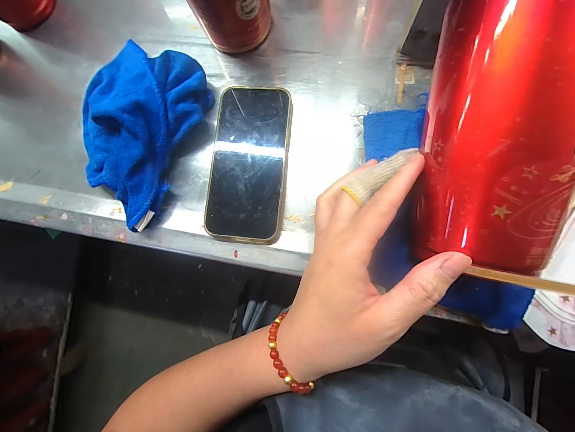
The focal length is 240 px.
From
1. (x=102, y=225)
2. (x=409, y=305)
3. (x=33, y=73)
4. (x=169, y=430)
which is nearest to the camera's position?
(x=409, y=305)

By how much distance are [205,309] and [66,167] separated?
2.617ft

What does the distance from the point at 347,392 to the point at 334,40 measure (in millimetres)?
331

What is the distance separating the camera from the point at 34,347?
76.8 centimetres

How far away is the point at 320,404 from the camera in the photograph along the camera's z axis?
0.177 meters

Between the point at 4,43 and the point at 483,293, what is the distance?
1.915 feet

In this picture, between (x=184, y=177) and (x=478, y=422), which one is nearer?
(x=478, y=422)

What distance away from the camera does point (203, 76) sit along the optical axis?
0.812 feet

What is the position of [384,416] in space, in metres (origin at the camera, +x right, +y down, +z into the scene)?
(0.066, 0.135, 0.164)

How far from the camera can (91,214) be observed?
10.60 inches

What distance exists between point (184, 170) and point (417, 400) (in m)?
0.292

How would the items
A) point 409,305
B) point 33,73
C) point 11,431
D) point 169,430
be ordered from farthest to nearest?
point 11,431
point 33,73
point 169,430
point 409,305

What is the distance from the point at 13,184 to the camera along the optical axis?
28.1cm

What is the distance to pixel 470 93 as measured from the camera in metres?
0.144

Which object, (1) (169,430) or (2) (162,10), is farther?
(2) (162,10)

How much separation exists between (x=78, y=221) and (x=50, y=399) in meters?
0.985

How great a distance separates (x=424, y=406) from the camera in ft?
0.581

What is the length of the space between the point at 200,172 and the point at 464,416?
31.6 cm

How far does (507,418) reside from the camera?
0.604 feet

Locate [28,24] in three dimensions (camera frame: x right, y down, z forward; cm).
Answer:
(-31.6, -23.2, 29.6)

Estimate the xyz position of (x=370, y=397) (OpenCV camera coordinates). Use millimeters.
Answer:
(60, 131, 176)

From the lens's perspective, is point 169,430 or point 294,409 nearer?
point 294,409

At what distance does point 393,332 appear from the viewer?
0.143m
